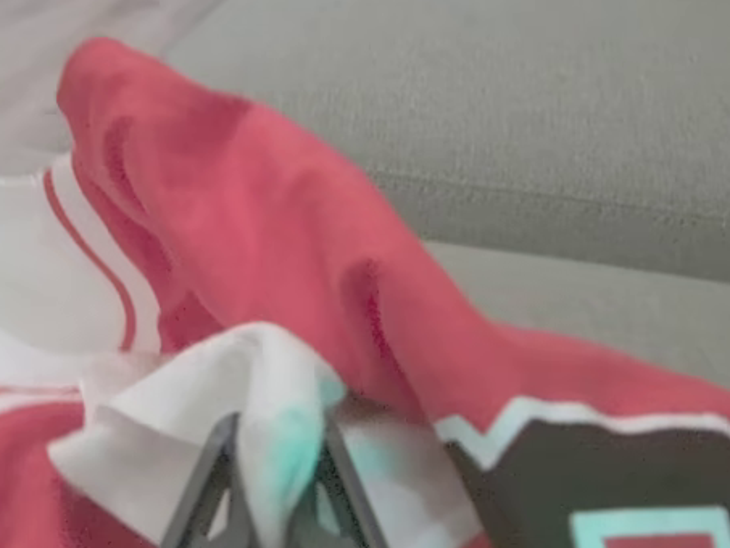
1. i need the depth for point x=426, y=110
46.5cm.
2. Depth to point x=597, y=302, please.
27.3cm.
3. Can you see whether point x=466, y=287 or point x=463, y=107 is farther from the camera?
Point x=463, y=107.
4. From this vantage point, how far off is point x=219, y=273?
13.2cm.
